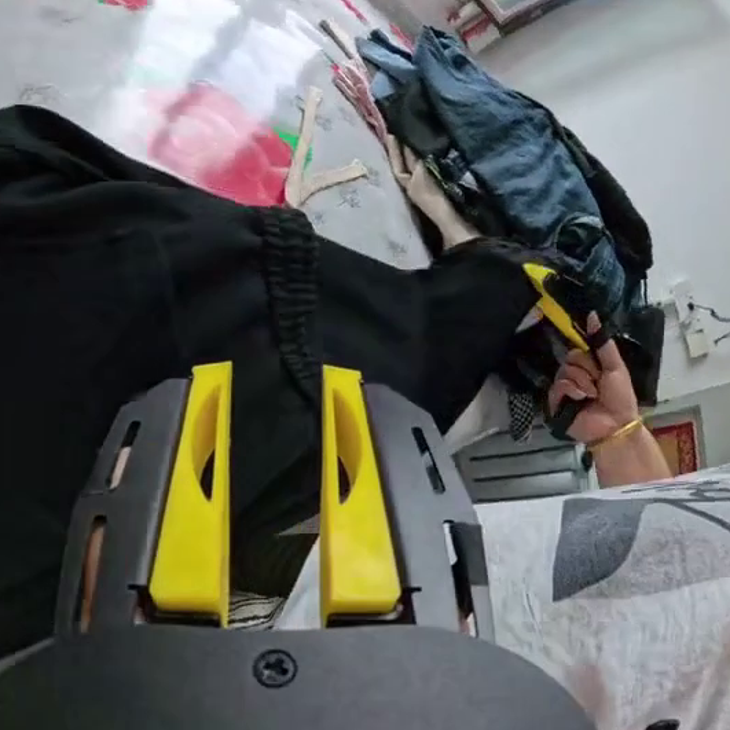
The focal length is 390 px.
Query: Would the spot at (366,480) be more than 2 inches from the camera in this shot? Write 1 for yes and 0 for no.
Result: 1
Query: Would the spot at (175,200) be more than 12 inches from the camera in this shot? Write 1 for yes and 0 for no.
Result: 0
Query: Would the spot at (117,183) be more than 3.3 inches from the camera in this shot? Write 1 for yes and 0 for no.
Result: 1
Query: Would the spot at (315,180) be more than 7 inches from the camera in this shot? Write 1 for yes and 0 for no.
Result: 1
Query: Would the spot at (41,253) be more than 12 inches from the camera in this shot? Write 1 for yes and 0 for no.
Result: 0
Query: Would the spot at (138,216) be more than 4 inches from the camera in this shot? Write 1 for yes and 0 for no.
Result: 1
